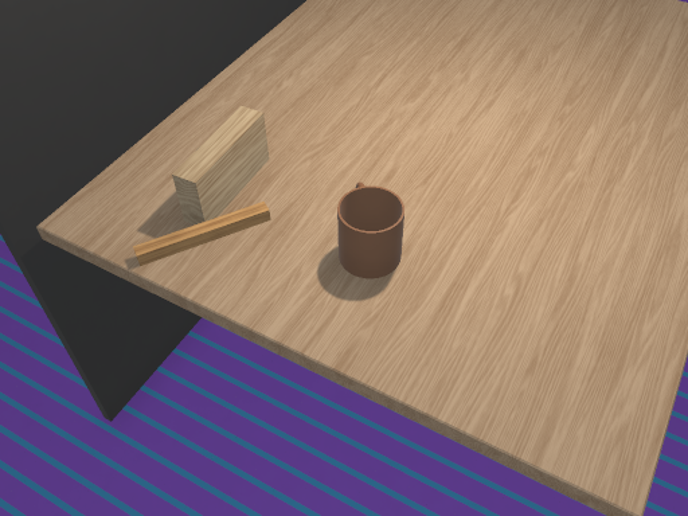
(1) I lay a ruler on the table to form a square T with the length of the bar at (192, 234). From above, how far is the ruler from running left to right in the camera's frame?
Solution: 64 deg
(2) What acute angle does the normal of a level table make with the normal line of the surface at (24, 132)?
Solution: 90 deg
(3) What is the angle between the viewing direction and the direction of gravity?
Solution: 42 deg
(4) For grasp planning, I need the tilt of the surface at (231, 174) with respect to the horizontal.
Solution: 90 deg
